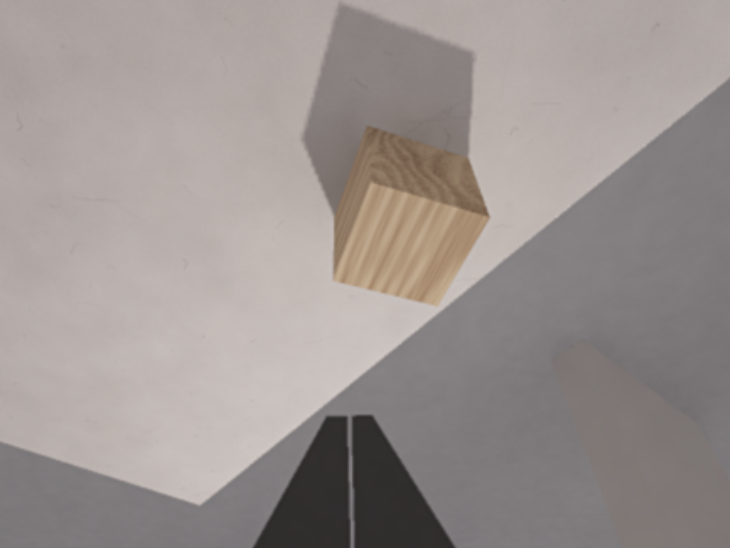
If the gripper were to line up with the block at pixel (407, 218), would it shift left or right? Right
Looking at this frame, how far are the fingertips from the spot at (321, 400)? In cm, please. 23.3 cm
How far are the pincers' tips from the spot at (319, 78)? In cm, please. 14.8 cm
